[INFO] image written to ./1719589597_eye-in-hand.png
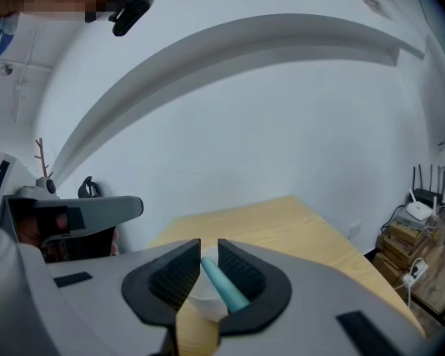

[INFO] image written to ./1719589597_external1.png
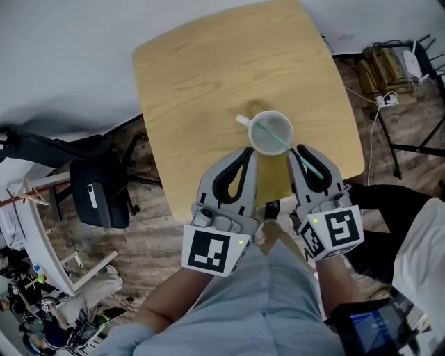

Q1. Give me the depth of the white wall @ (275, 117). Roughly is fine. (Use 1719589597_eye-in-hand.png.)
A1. 50 cm.

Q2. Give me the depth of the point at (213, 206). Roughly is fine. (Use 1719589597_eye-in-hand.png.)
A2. 61 cm.

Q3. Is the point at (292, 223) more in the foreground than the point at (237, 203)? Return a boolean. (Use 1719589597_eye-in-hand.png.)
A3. True

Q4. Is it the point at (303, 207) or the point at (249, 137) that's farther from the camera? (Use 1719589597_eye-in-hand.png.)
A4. The point at (249, 137).

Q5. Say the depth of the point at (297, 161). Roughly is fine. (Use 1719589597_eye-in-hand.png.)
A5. 52 cm.

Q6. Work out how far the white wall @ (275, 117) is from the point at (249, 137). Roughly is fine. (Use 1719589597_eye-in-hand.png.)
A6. 15 cm.

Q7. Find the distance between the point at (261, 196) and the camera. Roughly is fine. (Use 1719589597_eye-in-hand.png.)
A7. 57 cm.

